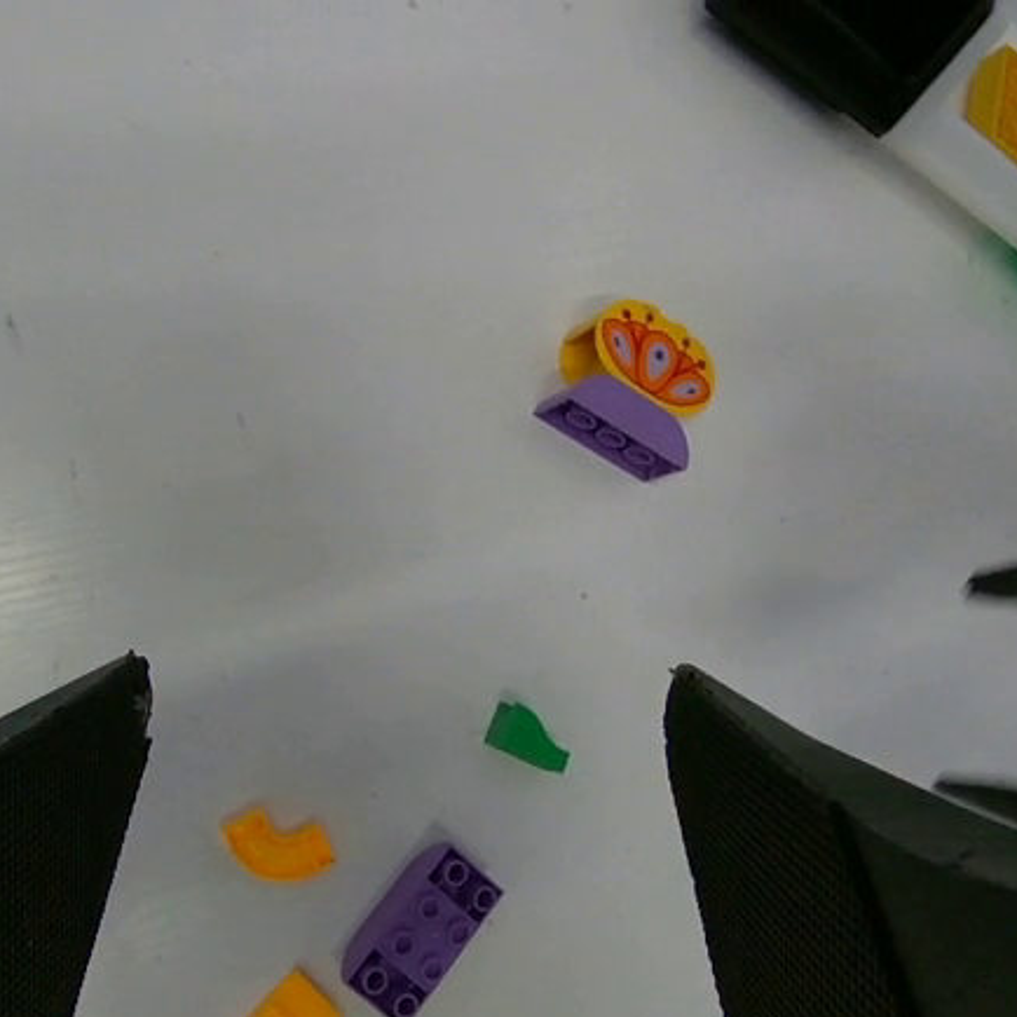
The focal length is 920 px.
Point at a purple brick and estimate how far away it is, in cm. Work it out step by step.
Position in the image: (612, 420)
Edge pixels: (563, 389), (685, 464)
Apparent size = √((685 − 563)² + (464 − 389)²) = 143 px
Physical size ≈ 6.3 cm
Distance = focal length × physical size ÷ apparent size = 920 × 6.3 ÷ 143 = 40.5 cm
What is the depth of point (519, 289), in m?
0.406
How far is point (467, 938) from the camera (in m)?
0.347
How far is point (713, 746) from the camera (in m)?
0.121
